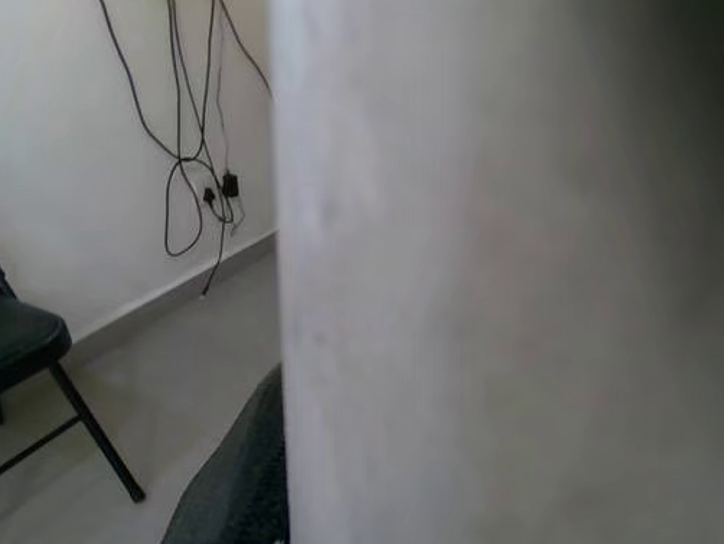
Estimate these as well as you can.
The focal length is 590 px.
Is point (28, 370) further away from the camera than point (667, 137)?
Answer: Yep
